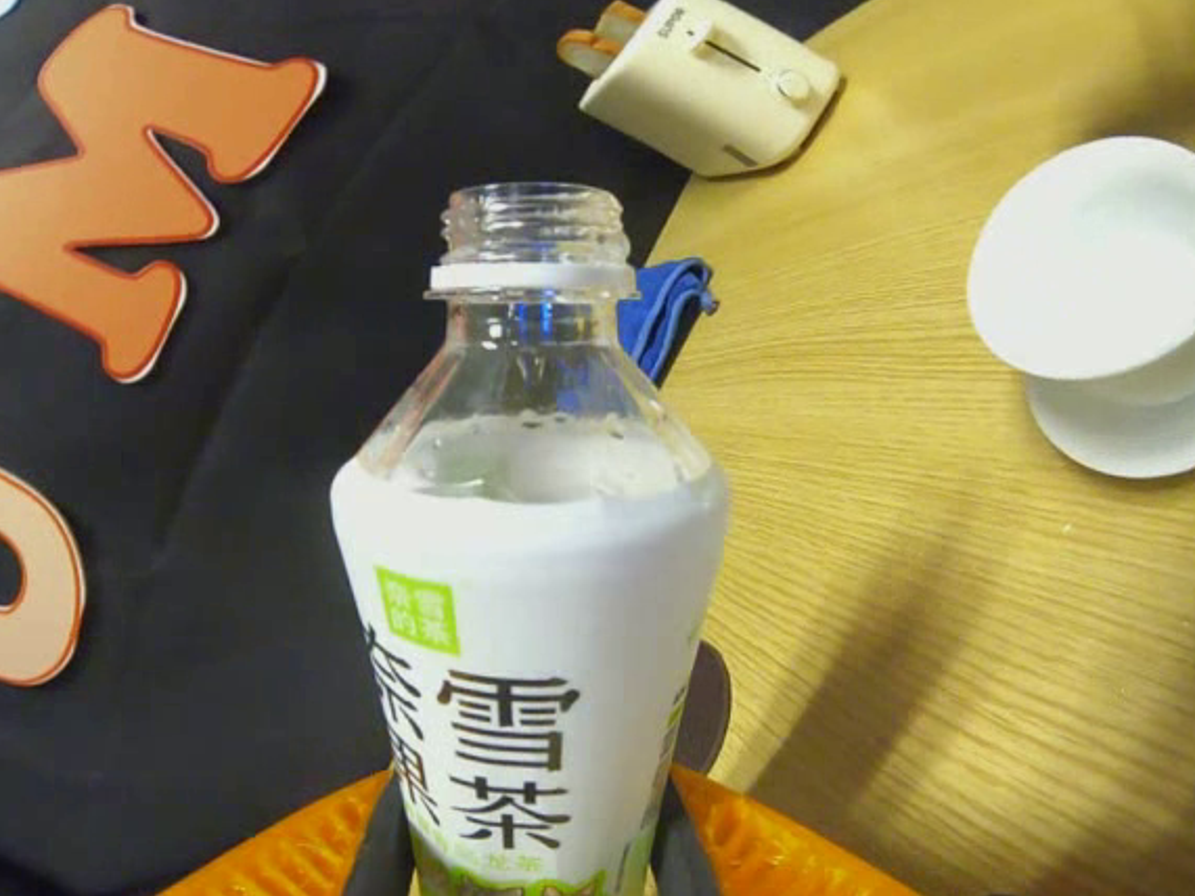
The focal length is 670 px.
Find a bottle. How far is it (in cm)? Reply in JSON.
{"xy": [528, 499], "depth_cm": 7.8}
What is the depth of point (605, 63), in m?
0.432
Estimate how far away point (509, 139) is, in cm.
52.8
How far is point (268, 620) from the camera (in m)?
0.592
